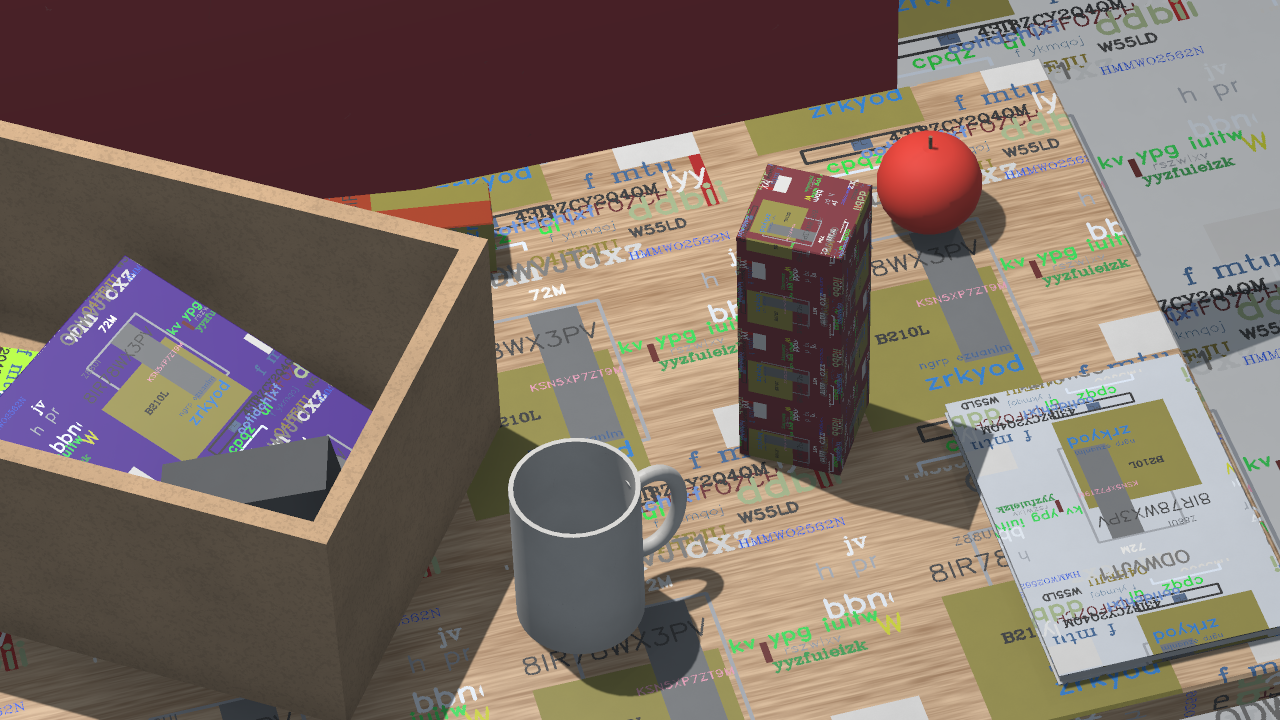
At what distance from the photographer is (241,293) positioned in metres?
3.004

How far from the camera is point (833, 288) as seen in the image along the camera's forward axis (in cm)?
286.7

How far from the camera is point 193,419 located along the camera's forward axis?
2.920 meters

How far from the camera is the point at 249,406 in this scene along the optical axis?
292.9 centimetres

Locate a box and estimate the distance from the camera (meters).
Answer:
(804,318), 2.895 meters

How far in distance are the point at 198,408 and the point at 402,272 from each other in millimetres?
152

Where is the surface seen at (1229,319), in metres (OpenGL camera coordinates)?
(0.524, 0.036, -4.198)

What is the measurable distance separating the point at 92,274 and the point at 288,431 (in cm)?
20.7

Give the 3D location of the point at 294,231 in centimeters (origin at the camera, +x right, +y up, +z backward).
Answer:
(-21.5, 8.0, -294.2)

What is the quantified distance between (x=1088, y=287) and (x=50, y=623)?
2.351 ft

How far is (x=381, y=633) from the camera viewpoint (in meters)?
2.887

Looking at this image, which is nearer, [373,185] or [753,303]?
[753,303]

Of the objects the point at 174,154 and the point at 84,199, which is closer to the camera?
the point at 84,199

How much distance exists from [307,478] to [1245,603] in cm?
58.0

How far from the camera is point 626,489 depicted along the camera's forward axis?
2878 millimetres

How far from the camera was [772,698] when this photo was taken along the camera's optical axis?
9.420ft

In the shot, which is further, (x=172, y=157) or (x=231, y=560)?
(x=172, y=157)

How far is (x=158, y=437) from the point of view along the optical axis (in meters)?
2.910
